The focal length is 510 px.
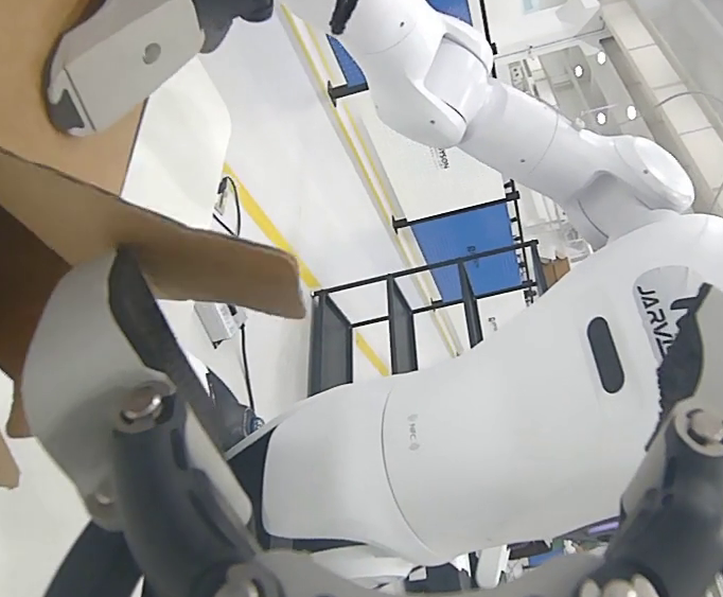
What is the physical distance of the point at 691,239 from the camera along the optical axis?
0.420m

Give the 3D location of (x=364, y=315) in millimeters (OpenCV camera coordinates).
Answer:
(18, 95, 2935)

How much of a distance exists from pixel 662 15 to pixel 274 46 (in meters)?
4.454

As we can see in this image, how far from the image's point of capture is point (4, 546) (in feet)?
1.089

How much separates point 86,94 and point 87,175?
22 millimetres

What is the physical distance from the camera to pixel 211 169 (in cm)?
68.1

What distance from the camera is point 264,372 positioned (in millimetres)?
1939

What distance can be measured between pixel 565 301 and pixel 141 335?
0.450 m

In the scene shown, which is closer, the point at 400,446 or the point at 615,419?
the point at 615,419

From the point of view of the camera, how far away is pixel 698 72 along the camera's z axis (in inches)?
178.12

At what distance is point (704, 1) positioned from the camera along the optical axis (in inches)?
166.39

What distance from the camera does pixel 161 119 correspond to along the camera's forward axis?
58.8 centimetres

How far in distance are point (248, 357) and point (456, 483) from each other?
1421 millimetres

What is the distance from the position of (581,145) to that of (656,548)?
1.867 feet

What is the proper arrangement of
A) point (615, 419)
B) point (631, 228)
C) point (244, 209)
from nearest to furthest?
point (615, 419)
point (631, 228)
point (244, 209)

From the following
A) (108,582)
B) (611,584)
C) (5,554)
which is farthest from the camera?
(5,554)

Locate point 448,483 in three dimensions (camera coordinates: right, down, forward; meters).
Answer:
(0.089, 0.187, 0.518)

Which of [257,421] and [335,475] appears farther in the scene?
[257,421]

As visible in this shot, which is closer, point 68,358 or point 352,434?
point 68,358

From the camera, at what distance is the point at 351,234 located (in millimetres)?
3255

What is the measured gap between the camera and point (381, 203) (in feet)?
13.651

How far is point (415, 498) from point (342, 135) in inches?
131.42

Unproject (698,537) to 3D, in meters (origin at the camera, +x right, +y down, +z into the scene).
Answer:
(0.046, 0.033, 0.064)
